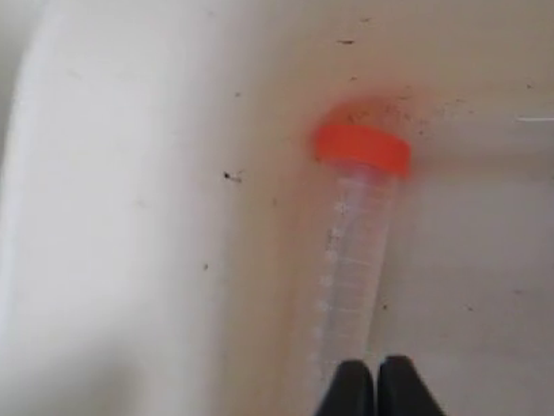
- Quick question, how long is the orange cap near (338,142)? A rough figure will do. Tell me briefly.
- Best guess, 35 millimeters.
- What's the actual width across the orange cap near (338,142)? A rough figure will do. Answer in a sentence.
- I'd put it at 13 millimeters.
